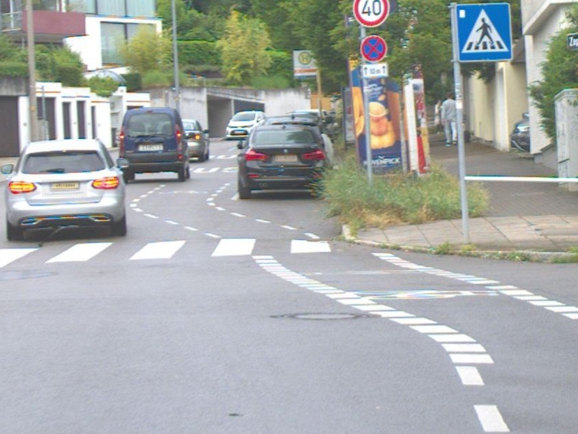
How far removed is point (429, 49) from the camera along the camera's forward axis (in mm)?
39467

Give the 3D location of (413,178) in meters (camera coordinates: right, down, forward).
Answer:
(2.09, -0.66, 40.47)

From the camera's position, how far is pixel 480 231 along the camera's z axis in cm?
3270

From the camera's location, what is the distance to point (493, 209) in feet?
117

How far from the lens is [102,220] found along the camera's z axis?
34.3 m

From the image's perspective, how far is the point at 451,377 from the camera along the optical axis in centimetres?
1415

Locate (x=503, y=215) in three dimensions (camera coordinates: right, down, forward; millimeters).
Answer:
(3148, -16, 35331)

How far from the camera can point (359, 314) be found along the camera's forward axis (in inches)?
732

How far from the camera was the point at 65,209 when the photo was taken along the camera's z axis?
1338 inches

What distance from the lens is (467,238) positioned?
30812 millimetres

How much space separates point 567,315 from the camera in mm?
18346
